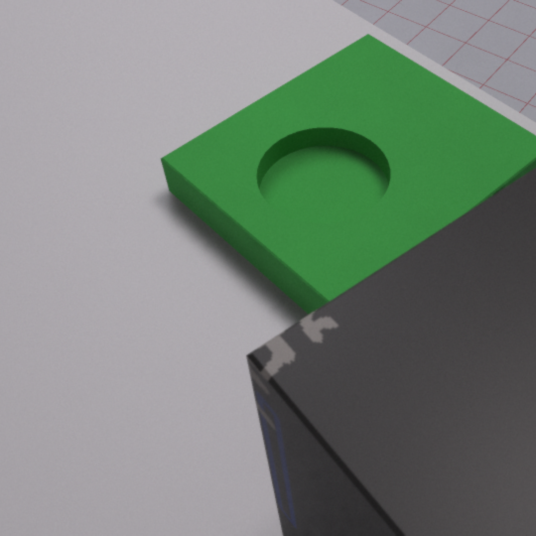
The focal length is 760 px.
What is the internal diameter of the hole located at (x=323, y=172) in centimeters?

4 cm.

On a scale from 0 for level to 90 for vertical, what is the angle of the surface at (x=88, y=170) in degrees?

0 deg.

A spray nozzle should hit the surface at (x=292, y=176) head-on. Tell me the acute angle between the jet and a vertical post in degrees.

0 deg.

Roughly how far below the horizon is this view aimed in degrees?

52 deg.

